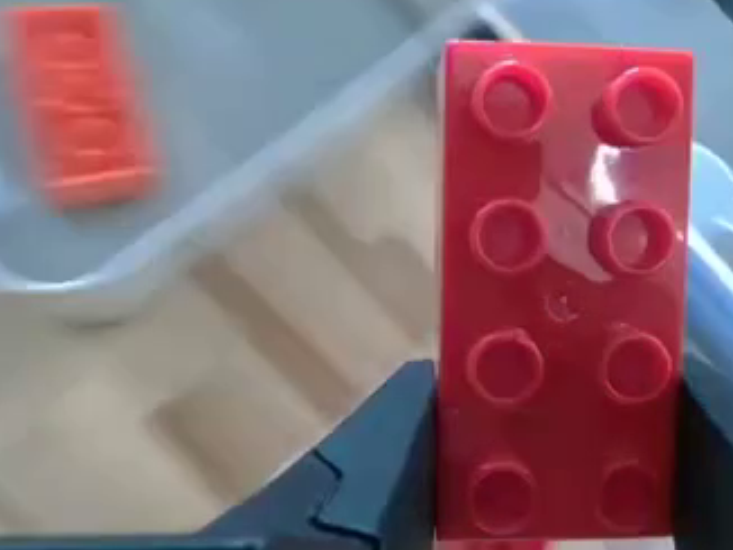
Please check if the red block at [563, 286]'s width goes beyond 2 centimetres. Yep.
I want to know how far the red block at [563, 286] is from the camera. 9.0 centimetres.
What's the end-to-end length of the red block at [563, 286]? 6.1 centimetres.
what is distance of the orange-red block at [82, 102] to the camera 23.8 centimetres.
